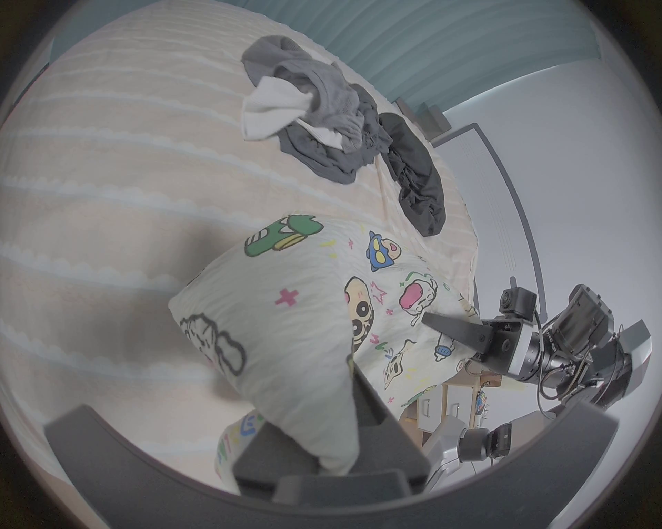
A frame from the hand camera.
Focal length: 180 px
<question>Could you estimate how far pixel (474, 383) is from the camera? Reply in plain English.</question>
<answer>Close to 68.6 cm.</answer>
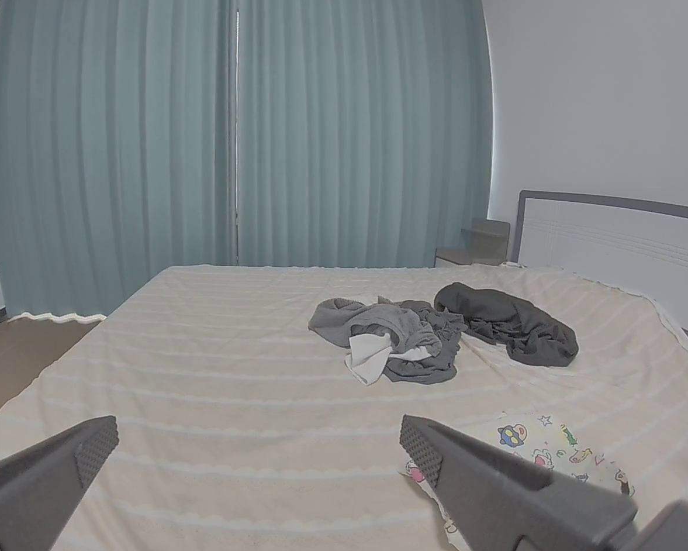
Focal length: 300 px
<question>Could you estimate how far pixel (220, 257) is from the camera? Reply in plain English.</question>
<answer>Close to 160.6 cm.</answer>
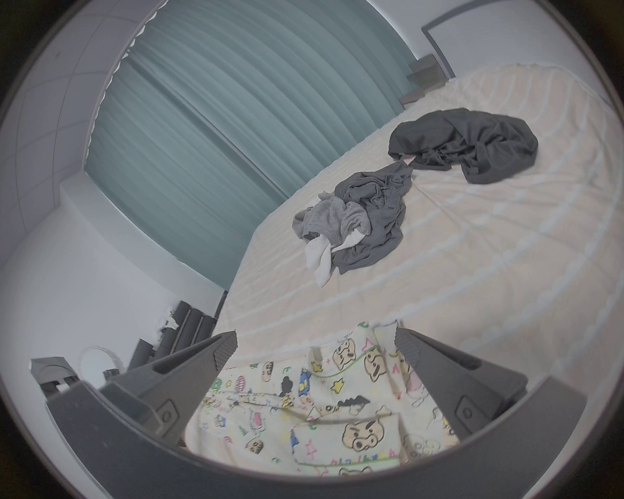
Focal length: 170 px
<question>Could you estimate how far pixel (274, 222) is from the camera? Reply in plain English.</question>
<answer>Close to 110.2 cm.</answer>
